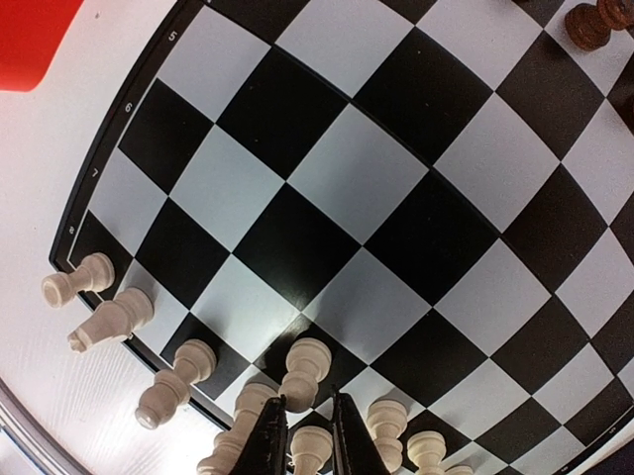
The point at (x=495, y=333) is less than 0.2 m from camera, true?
yes

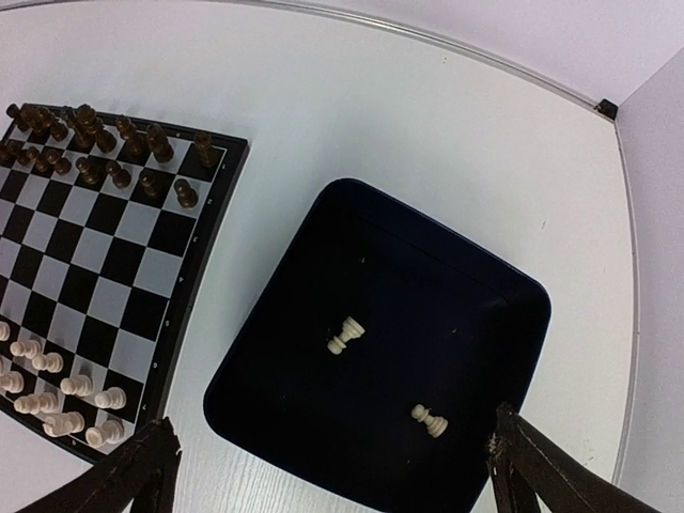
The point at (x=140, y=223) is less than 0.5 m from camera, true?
yes

